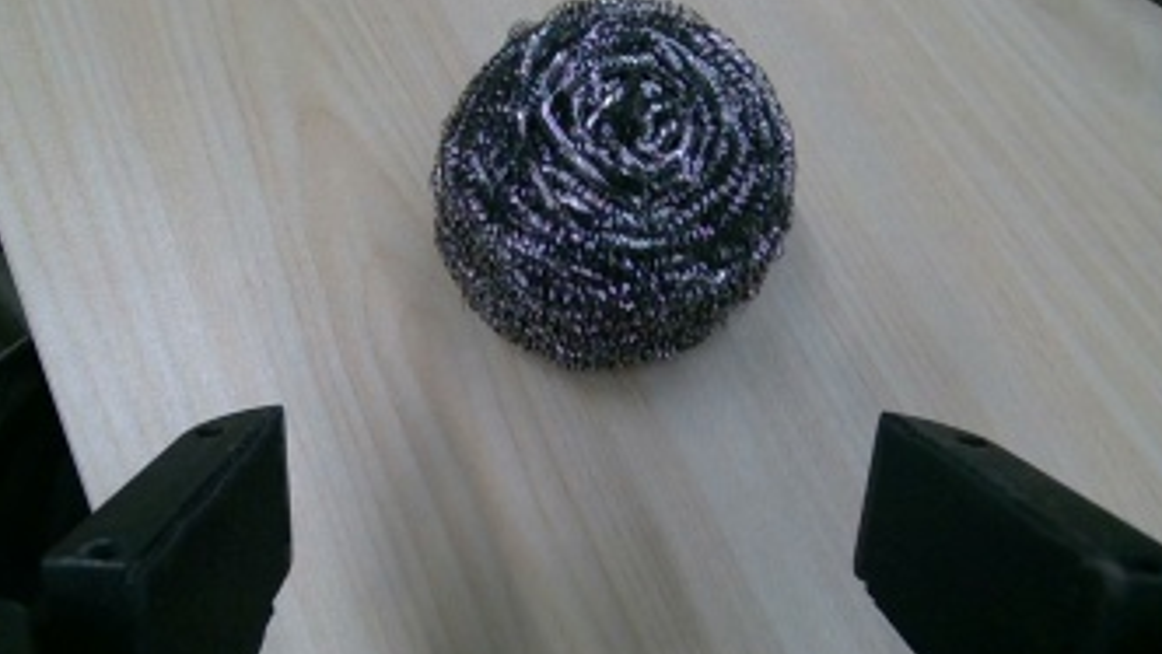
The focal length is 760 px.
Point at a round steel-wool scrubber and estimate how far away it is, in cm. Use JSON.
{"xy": [617, 173], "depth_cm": 11.8}
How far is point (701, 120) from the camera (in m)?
0.122
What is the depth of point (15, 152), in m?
0.159
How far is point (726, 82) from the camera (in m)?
0.125
